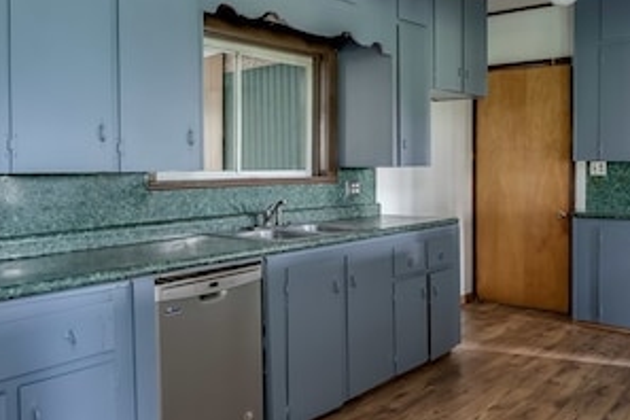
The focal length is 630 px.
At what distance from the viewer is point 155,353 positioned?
8.07 feet

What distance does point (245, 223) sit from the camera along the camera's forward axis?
3741 millimetres

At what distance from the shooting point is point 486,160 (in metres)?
6.13

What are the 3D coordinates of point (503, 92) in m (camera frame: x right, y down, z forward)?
(1.76, -1.12, 6.01)

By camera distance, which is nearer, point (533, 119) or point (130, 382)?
point (130, 382)

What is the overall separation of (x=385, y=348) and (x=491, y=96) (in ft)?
10.4

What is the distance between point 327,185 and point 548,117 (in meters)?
2.54

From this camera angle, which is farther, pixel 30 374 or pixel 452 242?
pixel 452 242

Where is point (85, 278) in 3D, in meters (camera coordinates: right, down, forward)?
(-0.81, 0.24, 2.20)

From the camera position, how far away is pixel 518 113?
5949 mm

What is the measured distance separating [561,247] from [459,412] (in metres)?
2.73

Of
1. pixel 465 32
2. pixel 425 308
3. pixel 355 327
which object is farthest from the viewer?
pixel 465 32

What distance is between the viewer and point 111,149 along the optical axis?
2.64 meters

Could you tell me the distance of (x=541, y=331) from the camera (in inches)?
208

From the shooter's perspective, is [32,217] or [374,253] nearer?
[32,217]

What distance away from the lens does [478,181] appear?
20.3ft

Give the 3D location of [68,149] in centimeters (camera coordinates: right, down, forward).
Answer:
(-100, -25, 248)

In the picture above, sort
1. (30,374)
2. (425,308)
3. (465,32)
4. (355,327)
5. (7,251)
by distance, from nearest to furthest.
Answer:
(30,374) → (7,251) → (355,327) → (425,308) → (465,32)

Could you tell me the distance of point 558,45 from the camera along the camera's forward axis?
576 centimetres

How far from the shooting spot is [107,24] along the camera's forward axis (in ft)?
8.43

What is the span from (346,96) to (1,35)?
2594 mm

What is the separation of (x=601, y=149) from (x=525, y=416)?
2802 mm

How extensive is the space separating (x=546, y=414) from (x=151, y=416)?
2.18 meters
